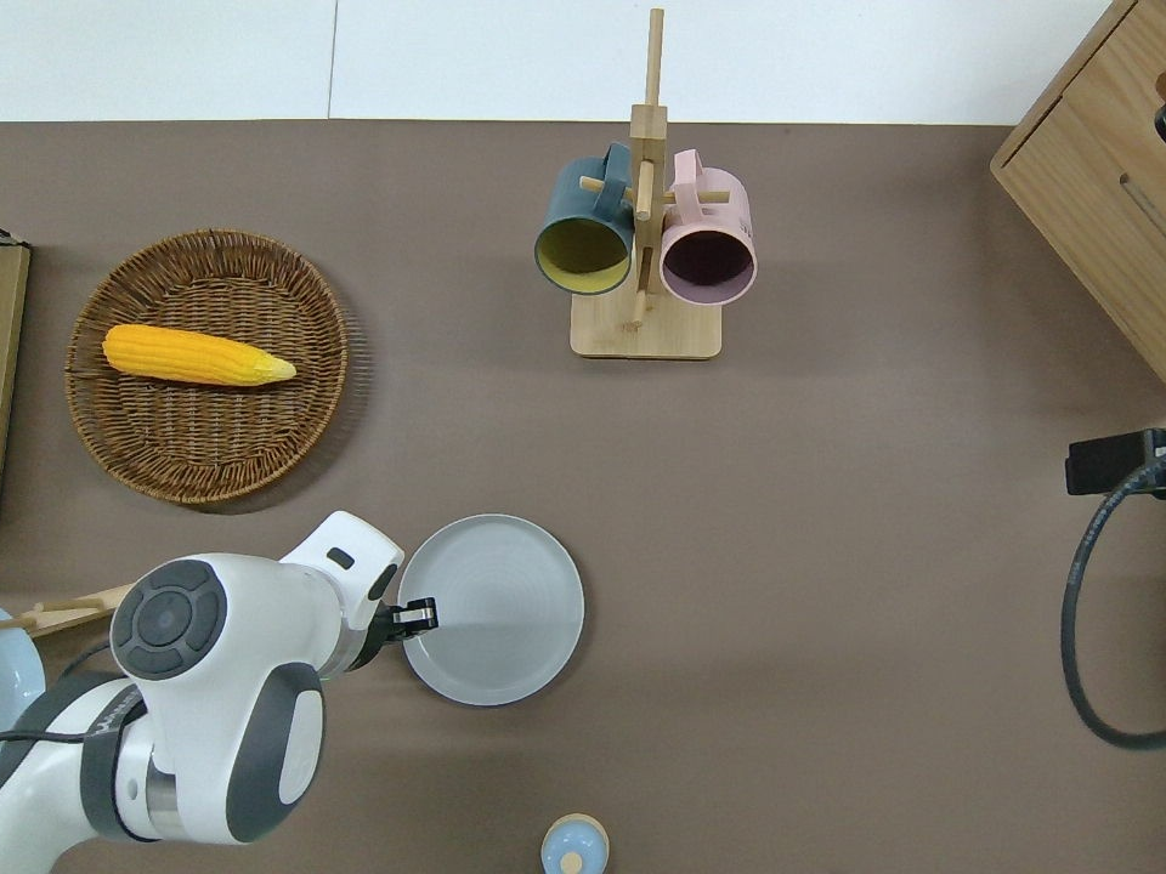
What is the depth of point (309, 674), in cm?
55.0
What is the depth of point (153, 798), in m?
0.491
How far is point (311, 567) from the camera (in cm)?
61.8
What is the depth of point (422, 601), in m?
0.745
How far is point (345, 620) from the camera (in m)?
0.612
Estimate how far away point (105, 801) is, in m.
0.495
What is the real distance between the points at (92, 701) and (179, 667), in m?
0.103
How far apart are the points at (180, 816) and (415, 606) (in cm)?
27.3
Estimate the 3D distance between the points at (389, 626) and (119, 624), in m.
0.237
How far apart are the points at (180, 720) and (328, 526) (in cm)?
18.9
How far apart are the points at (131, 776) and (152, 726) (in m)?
0.037
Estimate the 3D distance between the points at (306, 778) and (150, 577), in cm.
16.4
